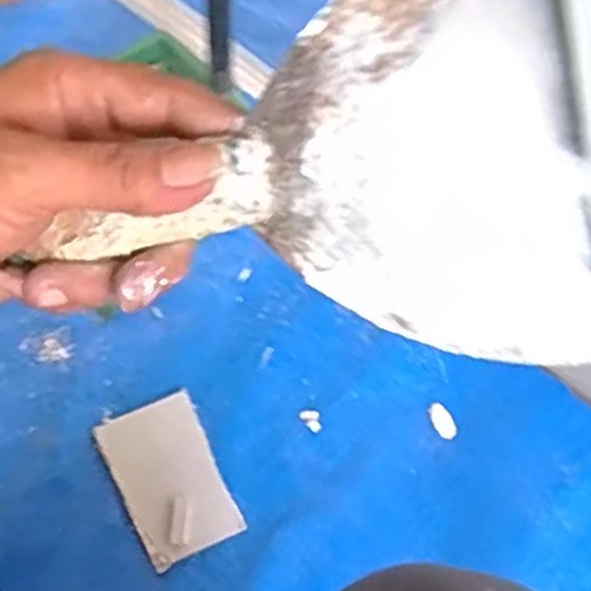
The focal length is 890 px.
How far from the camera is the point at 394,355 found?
0.953m

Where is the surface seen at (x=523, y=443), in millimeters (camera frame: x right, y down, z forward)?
(230, 150, 893)

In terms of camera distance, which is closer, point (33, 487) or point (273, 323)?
point (33, 487)

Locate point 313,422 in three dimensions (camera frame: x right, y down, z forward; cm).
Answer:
(1.8, 13.2, 91.3)

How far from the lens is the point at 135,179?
0.282 meters

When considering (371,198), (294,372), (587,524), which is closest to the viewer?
(371,198)

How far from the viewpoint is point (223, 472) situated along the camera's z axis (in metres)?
0.891

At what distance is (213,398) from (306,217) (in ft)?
2.180

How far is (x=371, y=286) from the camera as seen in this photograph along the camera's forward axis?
0.282 meters

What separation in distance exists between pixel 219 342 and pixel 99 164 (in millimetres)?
697

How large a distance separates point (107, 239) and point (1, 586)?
0.617 meters

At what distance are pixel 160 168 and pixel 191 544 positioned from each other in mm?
623

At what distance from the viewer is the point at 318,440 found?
0.906m

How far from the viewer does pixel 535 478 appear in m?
0.868

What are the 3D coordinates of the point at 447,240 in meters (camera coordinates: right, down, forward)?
(0.046, -0.016, 0.278)

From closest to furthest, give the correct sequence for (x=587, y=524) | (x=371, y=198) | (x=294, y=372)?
(x=371, y=198), (x=587, y=524), (x=294, y=372)

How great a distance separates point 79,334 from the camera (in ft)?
3.168

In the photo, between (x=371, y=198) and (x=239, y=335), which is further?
(x=239, y=335)

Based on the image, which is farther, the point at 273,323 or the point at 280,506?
the point at 273,323

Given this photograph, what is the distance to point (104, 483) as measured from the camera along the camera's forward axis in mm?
872

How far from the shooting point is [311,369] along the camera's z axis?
941 mm

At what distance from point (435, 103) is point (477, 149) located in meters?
0.020

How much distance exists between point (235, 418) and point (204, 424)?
0.034m
